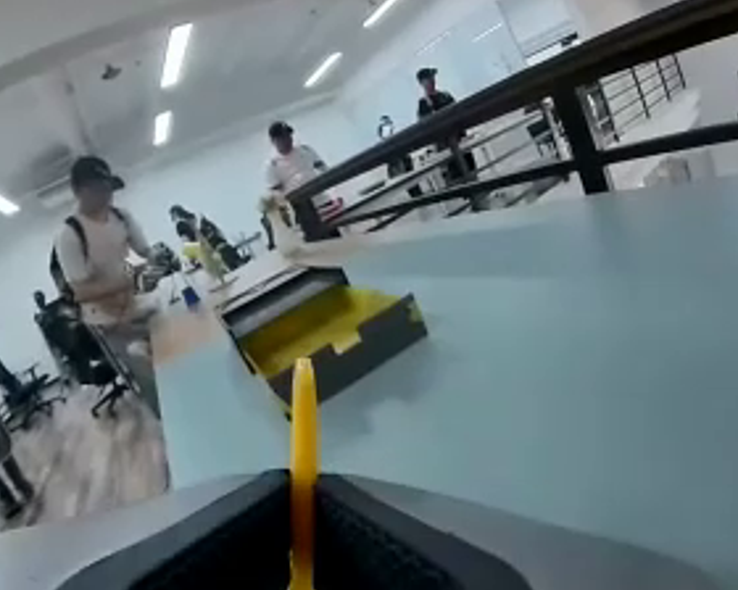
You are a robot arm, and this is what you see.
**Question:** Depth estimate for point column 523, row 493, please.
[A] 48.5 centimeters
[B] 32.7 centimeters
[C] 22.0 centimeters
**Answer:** C

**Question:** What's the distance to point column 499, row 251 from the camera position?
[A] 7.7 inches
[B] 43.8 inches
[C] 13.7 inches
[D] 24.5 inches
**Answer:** D

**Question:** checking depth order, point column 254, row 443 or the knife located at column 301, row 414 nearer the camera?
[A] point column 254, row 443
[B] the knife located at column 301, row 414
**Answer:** B

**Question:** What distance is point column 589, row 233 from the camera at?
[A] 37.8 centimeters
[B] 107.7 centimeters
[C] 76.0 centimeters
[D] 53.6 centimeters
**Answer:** D

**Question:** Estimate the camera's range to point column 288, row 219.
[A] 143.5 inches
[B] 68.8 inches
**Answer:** B

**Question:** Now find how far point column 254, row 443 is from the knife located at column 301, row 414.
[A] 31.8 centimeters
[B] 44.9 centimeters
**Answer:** A

